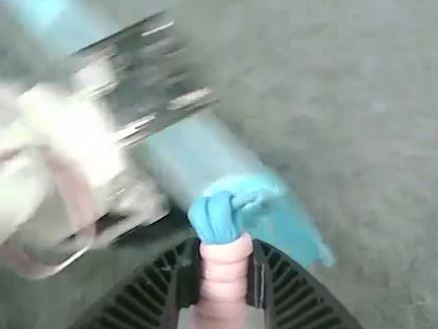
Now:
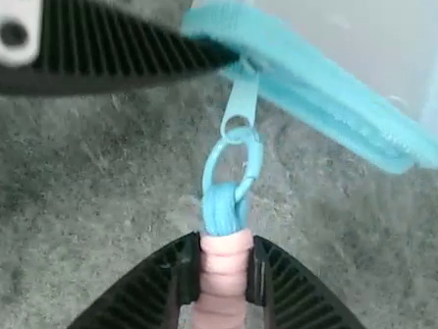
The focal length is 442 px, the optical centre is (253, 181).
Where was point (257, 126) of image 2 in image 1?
hidden
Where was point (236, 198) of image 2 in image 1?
moved
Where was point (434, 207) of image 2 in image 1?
[326, 281]
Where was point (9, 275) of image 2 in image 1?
out of view
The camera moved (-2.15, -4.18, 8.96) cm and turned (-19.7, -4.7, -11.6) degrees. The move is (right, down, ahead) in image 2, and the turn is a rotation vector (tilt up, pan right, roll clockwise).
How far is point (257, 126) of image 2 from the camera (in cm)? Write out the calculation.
In image 1: hidden, so can't triangulate
Depth by eye ~ 22.6 cm
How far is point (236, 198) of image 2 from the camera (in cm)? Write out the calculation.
In image 1: it moved, so can't triangulate
Depth by eye ~ 12.5 cm
